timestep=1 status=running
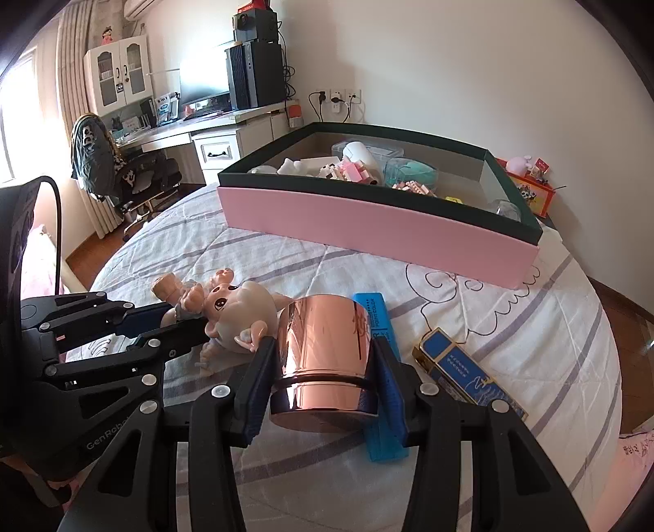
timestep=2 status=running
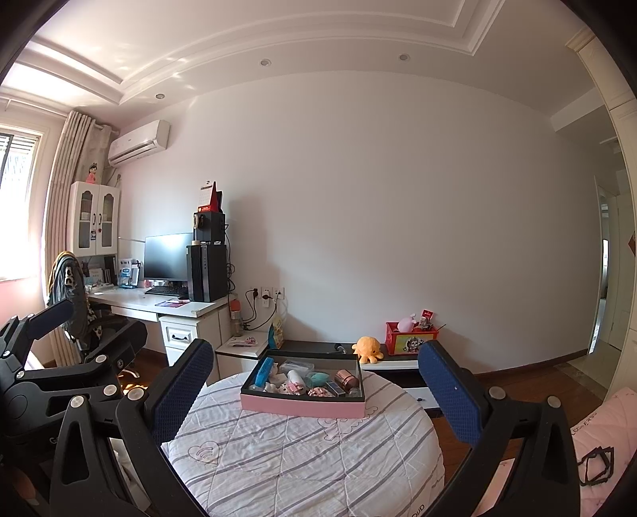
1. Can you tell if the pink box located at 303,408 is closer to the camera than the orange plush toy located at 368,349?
Yes.
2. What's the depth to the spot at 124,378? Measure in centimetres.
Roughly 149.9 cm.
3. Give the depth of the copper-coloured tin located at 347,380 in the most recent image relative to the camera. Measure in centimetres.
Somewhere near 57.4 cm.
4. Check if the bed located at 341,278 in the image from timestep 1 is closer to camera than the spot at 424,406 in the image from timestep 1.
No.
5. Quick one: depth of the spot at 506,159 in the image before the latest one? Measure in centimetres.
Estimated at 93.6 cm.
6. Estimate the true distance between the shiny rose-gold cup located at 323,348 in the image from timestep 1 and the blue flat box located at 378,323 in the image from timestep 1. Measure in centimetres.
5.5 cm
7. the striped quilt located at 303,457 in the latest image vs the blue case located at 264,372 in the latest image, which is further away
The blue case, by depth.
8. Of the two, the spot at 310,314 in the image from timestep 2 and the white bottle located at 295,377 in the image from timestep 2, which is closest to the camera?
The closer one is the white bottle located at 295,377 in the image from timestep 2.
